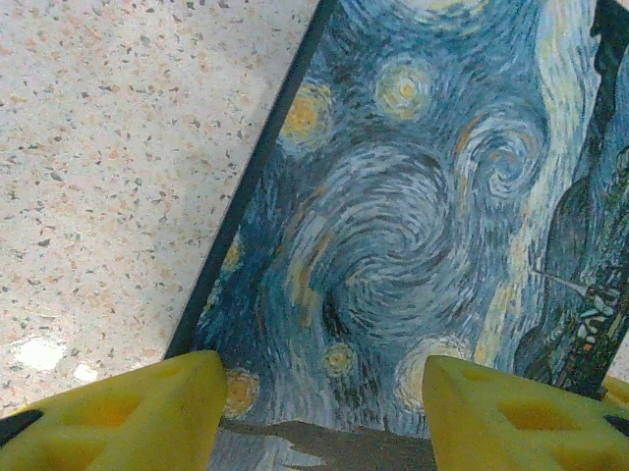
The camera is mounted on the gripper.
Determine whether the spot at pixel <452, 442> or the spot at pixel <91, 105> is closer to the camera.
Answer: spot at pixel <452, 442>
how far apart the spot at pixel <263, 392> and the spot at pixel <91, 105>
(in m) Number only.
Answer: 0.121
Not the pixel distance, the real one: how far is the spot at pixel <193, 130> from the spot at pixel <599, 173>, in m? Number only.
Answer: 0.139
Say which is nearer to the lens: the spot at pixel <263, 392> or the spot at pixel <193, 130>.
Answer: spot at pixel <263, 392>
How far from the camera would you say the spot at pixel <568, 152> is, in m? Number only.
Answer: 0.106
